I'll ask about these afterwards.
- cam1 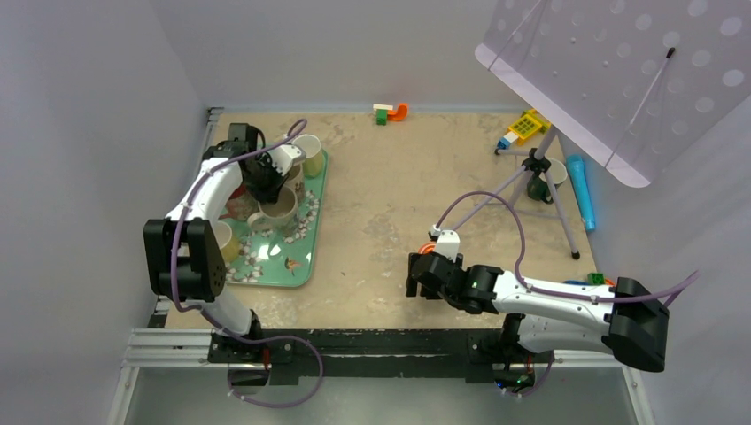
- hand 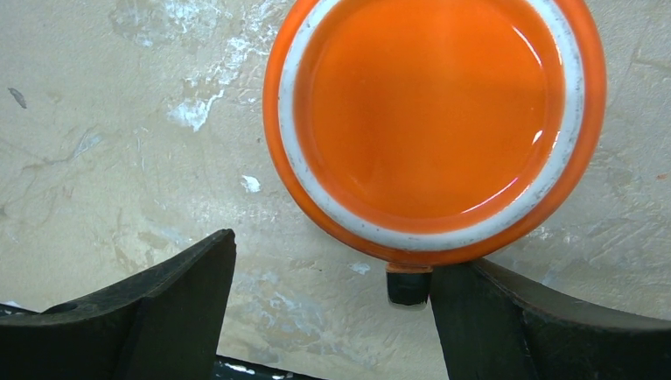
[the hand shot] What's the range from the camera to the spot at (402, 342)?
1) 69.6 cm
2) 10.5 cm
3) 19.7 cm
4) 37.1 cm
3
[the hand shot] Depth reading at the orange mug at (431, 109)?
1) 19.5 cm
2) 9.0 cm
2
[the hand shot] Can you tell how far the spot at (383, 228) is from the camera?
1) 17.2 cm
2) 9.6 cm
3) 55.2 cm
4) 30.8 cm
2
